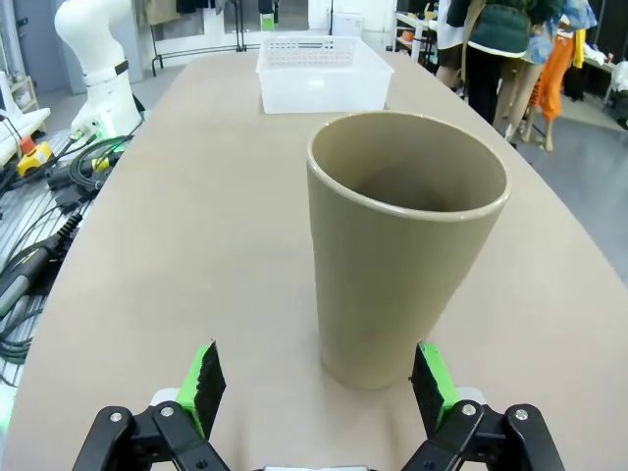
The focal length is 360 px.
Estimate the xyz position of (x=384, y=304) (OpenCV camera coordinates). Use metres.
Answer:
(0.029, 0.024, 0.149)

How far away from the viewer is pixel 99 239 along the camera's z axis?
323mm

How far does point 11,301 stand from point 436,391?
558 mm

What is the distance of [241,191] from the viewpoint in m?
0.380

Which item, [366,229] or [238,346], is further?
[238,346]

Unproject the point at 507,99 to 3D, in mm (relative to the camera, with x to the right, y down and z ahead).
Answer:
(1210, -940, 1890)

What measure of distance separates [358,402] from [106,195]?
363 mm

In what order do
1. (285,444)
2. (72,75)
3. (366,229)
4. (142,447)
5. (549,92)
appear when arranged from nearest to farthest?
(142,447) < (366,229) < (285,444) < (549,92) < (72,75)

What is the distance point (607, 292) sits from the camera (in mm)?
285

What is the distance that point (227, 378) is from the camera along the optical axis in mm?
230

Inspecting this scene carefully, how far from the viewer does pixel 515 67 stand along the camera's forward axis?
1680 millimetres

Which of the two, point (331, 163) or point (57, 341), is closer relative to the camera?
point (331, 163)

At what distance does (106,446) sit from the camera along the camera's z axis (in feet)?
0.230

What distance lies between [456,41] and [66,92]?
165.56 inches

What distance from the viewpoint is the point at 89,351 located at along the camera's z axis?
0.765 ft

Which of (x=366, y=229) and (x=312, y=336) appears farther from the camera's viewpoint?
(x=312, y=336)

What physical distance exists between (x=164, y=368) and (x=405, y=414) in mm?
171

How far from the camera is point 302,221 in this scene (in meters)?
0.348

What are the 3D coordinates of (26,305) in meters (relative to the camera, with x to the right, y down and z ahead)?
(-0.455, 0.090, 0.418)

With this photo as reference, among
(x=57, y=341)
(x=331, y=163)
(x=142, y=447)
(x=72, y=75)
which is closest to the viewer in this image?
(x=142, y=447)

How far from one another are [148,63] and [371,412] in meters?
4.093

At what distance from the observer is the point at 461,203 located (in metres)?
0.169

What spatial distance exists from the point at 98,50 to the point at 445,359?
32.65 inches
